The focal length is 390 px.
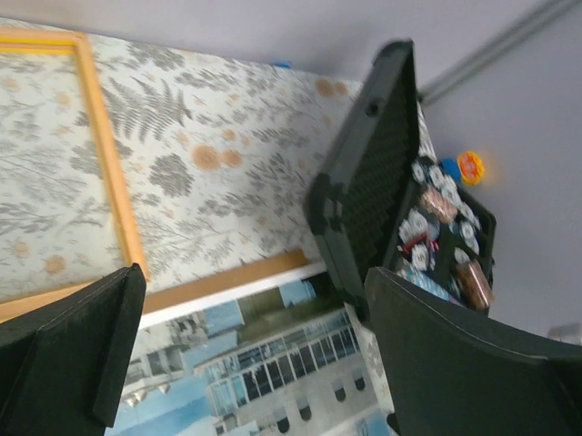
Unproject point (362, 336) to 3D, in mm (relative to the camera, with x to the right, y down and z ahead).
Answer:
(105, 176, 588)

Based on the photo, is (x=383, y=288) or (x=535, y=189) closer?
(x=383, y=288)

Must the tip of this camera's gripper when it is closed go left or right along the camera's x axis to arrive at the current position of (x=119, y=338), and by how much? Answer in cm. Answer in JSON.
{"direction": "left", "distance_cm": 4.0}

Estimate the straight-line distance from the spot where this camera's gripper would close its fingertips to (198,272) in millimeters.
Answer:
358

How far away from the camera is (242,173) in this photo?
0.57 meters

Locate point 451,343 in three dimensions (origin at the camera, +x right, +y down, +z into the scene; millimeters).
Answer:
(35, 27, 87)

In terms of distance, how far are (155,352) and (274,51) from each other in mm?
500

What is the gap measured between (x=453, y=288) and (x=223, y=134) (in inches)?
17.20

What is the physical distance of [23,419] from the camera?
0.07m

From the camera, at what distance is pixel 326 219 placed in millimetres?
408

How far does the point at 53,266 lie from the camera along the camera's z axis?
40.2cm

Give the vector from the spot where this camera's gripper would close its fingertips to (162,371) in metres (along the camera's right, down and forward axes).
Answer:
(-0.130, 0.152, 0.277)

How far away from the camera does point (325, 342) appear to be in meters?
0.55

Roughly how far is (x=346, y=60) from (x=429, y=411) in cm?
71.3

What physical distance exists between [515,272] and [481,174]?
0.659 ft

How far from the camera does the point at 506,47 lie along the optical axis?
0.76m

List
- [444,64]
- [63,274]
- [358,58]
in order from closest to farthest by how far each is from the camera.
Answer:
[63,274] → [358,58] → [444,64]

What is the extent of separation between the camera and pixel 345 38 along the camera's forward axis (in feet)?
2.18

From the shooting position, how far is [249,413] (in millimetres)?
462

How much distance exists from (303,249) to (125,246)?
251mm

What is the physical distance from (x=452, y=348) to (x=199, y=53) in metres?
0.61

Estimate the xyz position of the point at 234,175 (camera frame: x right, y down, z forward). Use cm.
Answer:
(-8.3, -6.1, 56.0)

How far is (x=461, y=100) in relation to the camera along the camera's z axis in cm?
84.5

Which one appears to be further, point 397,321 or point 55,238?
point 55,238

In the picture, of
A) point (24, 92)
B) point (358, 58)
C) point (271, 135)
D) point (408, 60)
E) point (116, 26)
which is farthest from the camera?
point (358, 58)

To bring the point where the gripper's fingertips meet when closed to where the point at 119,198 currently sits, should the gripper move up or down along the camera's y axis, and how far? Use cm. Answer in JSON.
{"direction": "up", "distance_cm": 4.4}

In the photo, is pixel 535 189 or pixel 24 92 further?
pixel 535 189
